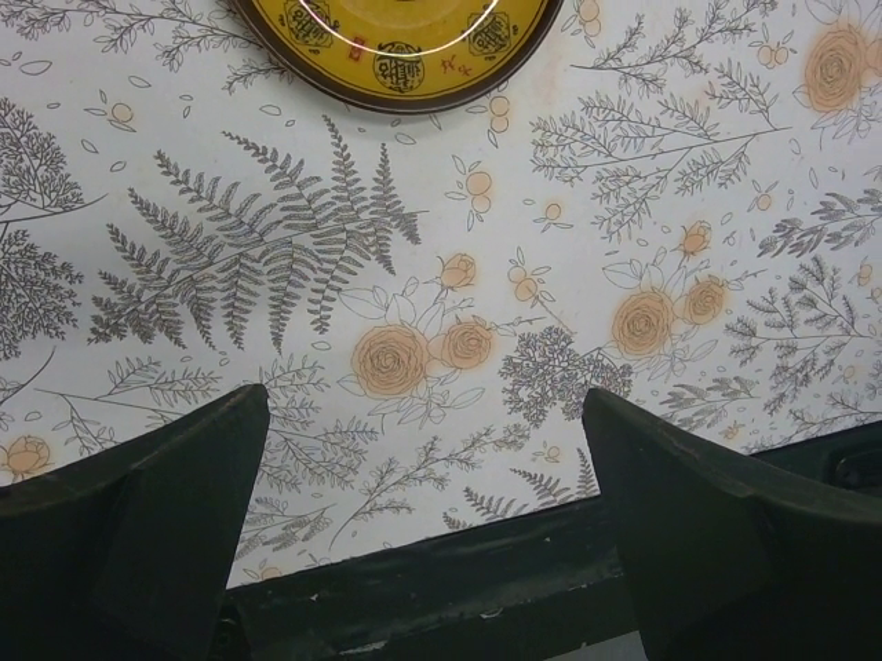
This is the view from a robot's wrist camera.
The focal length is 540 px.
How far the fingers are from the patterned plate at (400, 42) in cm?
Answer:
16.6 cm.
